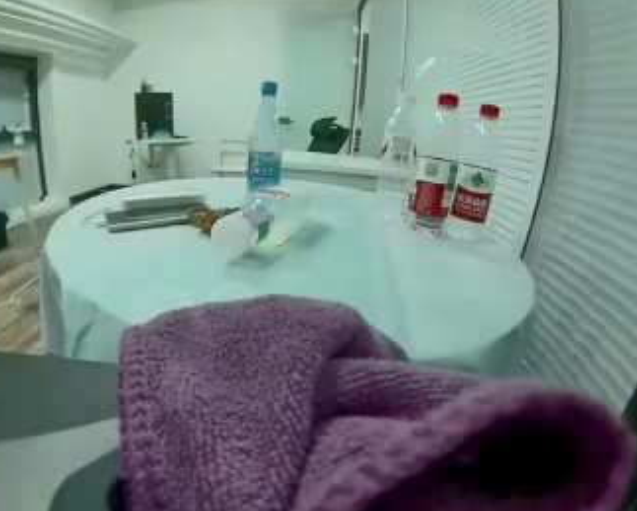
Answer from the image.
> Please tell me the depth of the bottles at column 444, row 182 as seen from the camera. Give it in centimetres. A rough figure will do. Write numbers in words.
Forty-eight centimetres
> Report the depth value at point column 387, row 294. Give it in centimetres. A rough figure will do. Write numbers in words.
Thirty centimetres
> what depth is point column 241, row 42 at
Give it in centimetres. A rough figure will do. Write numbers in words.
Three hundred three centimetres
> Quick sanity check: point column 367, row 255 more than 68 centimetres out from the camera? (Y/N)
N
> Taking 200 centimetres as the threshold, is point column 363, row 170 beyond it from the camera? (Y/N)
N
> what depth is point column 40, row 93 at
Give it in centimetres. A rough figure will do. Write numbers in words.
Two hundred twenty-one centimetres
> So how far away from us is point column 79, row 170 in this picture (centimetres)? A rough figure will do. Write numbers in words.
Two hundred ninety-four centimetres
